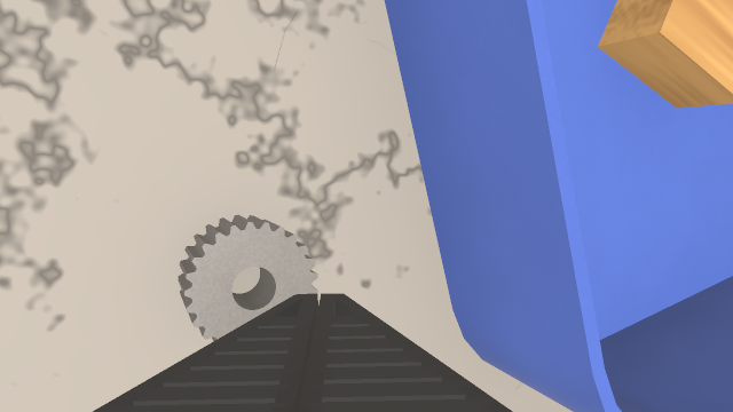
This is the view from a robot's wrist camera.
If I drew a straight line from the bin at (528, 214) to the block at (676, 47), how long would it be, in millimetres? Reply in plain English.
Estimated: 90 mm.
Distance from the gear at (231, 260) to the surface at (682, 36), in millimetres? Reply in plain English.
Roughly 154 mm.
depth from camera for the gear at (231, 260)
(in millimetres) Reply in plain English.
Roughly 140 mm from the viewpoint.
